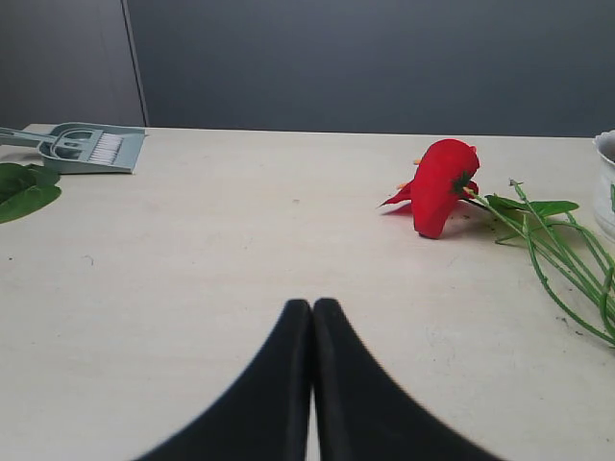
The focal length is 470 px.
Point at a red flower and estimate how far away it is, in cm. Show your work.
Location: (449, 163)
Opposite edges: (414, 217), (472, 146)
Size in pixels = sqrt((472 - 414)^2 + (217 - 146)^2) = 92 px
Physical size: about 8.4 cm
Distance from the camera = focal length * physical size / size in pixels = 470 * 8.4 / 92 = 42.9 cm
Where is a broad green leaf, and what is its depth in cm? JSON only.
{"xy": [29, 201], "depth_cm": 49.5}
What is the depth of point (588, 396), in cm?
30.8
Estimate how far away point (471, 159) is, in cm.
40.8
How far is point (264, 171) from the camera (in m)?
0.57
